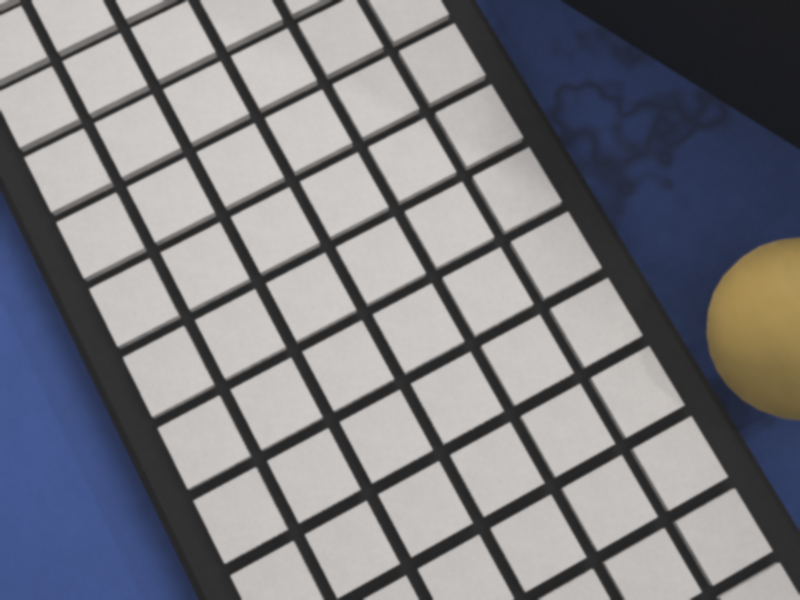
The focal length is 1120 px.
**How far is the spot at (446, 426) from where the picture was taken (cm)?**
around 26.1 cm

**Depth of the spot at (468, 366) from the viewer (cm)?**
around 26.4 cm

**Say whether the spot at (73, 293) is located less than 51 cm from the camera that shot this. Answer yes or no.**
yes

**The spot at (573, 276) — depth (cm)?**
around 26.9 cm

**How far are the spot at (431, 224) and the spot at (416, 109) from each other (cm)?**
around 3.0 cm

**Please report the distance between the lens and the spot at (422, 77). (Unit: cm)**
around 28.1 cm

